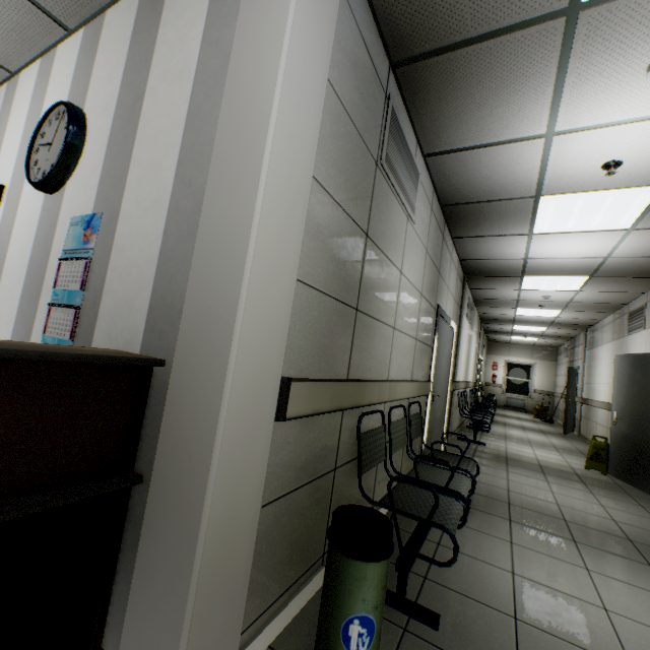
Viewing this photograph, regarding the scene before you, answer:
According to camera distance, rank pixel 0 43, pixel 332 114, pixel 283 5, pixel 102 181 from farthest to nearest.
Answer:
pixel 0 43 > pixel 102 181 > pixel 332 114 > pixel 283 5

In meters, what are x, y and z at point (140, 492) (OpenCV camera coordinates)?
(-0.71, 0.65, 1.26)

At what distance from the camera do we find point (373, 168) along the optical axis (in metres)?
2.09

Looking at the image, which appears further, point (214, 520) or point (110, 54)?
point (110, 54)

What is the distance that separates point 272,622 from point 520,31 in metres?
3.33

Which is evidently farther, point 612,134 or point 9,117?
point 9,117

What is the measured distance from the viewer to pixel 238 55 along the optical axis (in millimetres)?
1337

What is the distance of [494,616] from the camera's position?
1.82m

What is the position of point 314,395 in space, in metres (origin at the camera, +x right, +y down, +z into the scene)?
(-0.05, 0.34, 1.56)

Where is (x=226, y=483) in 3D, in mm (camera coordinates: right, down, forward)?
(-339, 550, 1125)

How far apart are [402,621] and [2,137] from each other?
14.8ft

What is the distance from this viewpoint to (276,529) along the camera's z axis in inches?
57.7

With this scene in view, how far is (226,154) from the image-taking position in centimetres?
127

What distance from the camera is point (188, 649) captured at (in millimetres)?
1034

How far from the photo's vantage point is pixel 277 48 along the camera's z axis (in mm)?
1229

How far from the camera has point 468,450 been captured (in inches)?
231

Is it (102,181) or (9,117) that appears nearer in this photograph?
(102,181)

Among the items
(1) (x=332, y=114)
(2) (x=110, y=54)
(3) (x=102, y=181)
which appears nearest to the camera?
(1) (x=332, y=114)

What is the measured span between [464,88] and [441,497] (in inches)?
112

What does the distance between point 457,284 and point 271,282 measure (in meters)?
5.27

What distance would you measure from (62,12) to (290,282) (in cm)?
259

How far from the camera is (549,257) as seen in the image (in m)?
4.99

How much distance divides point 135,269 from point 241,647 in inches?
65.2
